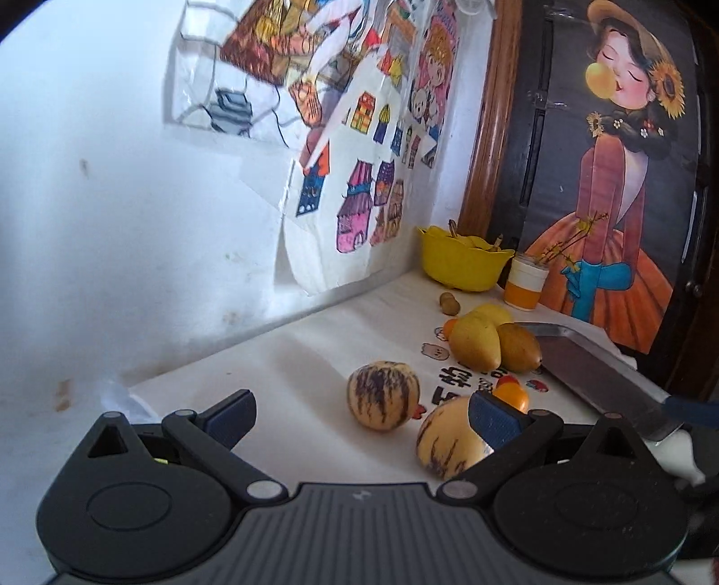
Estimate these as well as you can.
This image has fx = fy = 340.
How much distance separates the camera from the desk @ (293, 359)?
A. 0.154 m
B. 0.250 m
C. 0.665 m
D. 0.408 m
B
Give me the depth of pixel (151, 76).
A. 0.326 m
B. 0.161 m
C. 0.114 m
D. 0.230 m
C
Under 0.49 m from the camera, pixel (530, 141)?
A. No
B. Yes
A
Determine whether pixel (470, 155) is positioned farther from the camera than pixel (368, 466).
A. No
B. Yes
B
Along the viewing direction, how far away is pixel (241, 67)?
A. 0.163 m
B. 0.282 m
A
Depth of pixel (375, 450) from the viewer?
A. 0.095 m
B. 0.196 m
B
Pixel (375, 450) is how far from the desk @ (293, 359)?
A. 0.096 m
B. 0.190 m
A
